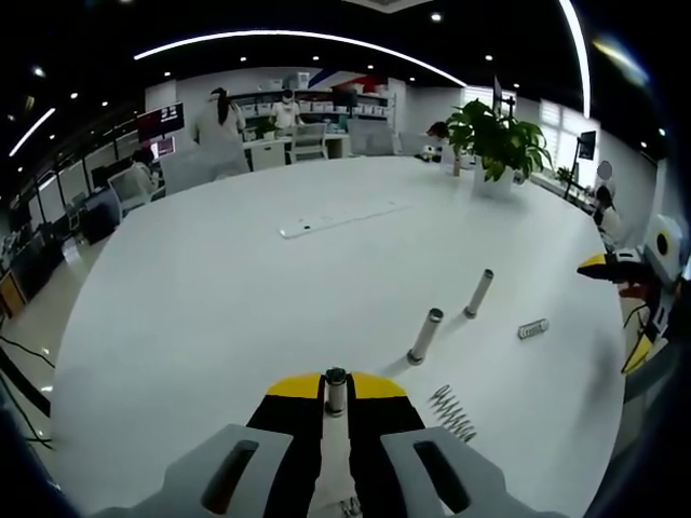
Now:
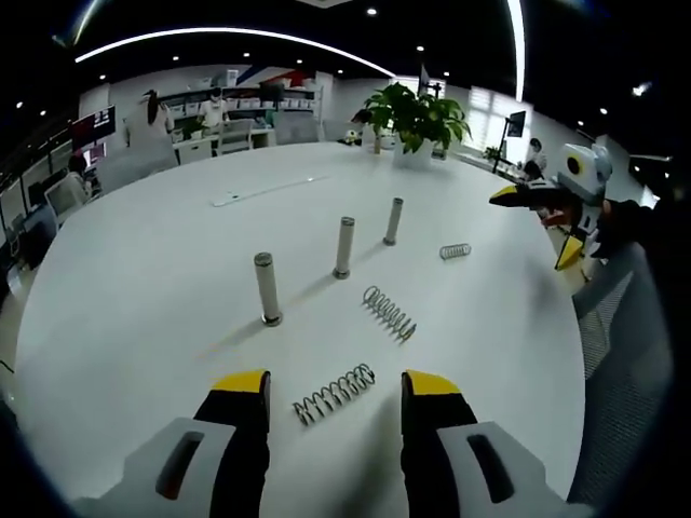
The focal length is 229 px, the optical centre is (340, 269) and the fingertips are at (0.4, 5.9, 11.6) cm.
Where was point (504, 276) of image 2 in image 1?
[570, 357]
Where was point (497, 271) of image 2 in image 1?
[564, 351]
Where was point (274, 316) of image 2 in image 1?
[338, 408]
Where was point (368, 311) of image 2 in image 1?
[436, 408]
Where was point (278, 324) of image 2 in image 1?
[341, 415]
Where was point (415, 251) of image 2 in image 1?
[494, 328]
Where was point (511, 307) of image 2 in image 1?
[569, 401]
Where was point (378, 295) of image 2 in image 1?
[449, 395]
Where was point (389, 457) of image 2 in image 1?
out of view
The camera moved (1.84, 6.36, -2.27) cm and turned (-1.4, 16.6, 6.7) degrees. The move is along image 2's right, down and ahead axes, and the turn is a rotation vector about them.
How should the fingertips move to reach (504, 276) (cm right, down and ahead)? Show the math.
Match in image 1: (570, 357)
Lens distortion: too large to triangulate
Depth ≈ 24.7 cm
Right of the camera ≈ 21.8 cm
Down from the camera ≈ 1.0 cm
Offset = (right, down, depth) - fingertips = (21.8, 1.0, 24.7) - (0.4, 5.9, 11.6) = (21.4, -4.9, 13.1) cm
Would the fingertips close on that exact spot? no
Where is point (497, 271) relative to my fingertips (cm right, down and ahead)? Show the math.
Match in image 1: (564, 351)
Lens distortion: too large to triangulate
Depth ≈ 25.6 cm
Right of the camera ≈ 21.0 cm
Down from the camera ≈ 0.3 cm
Offset = (right, down, depth) - fingertips = (21.0, 0.3, 25.6) - (0.4, 5.9, 11.6) = (20.6, -5.6, 14.0) cm
Would the fingertips close on that exact spot? no
